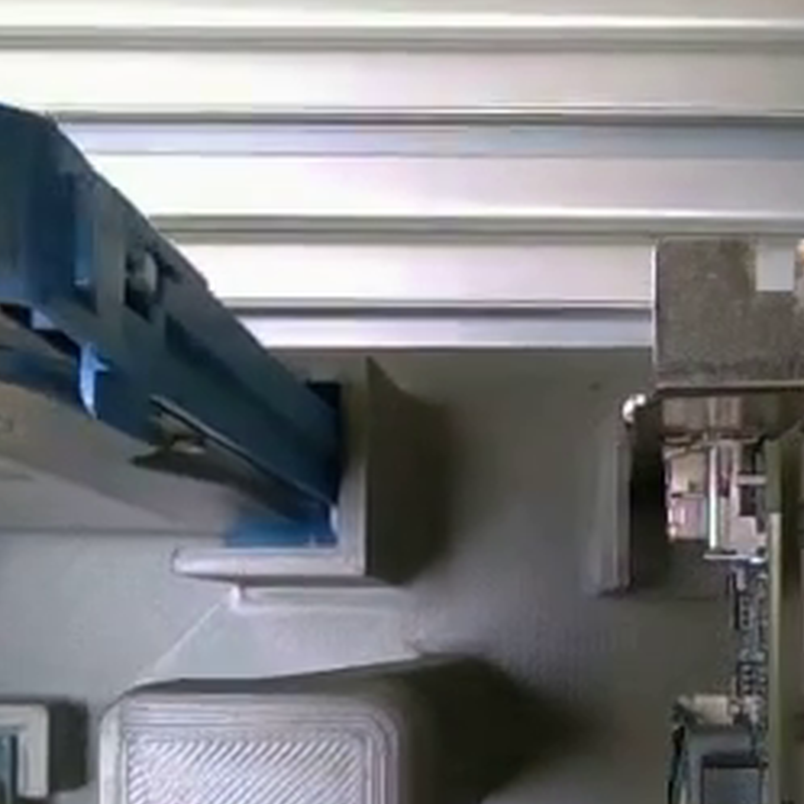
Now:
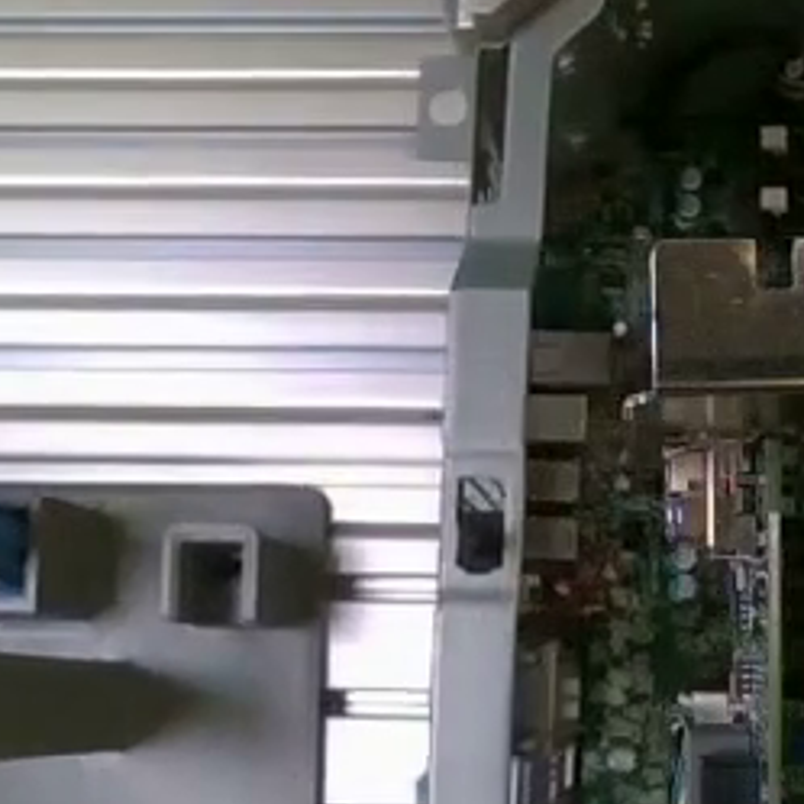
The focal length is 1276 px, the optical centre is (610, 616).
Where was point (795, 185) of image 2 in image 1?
out of view
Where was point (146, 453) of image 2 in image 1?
[483, 298]
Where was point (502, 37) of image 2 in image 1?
out of view
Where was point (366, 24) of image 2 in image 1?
out of view
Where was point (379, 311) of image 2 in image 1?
out of view
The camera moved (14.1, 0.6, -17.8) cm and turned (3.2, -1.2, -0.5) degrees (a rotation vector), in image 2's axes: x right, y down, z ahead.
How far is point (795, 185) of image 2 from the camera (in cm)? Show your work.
Same point in image 1: out of view, so can't triangulate
Depth ≈ 41.0 cm
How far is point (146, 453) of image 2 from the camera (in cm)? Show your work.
Same point in image 1: (483, 298)
Lens distortion: small
Without the rotation = (483, 298) rotated by (-3.2, 1.2, 0.5) degrees = (514, 372)
Parallax in x = 514 - 146 = 368 px
Pixels from centre = 514 - 610 = -96 px
Depth = (focal length × move right - pixels from centre × move ahead) / parallax = (1276 × 14.1 - (-96) × (-17.8)) / 368 = (17991.6 - 1708.8) / 368 = 16282.8 / 368 = 44.2 cm
